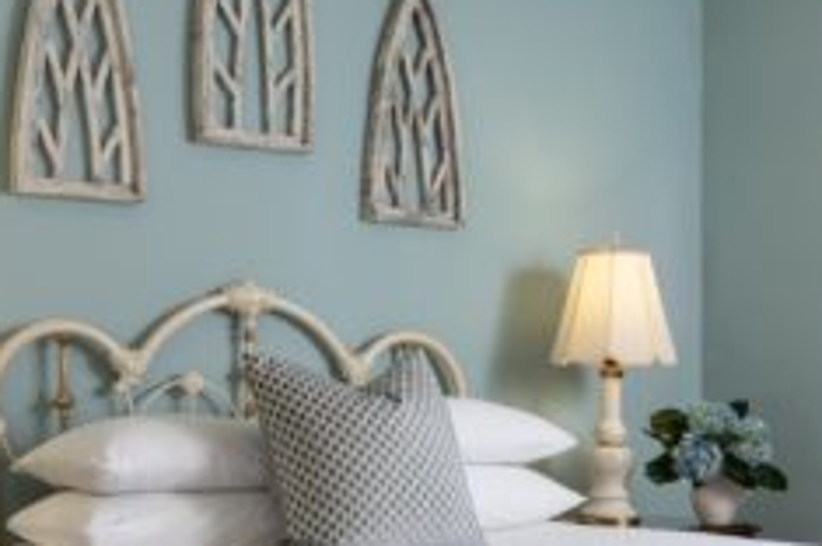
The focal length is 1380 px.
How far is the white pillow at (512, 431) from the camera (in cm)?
324.6
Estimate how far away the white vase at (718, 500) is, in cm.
373.0
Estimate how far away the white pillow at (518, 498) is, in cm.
317.1
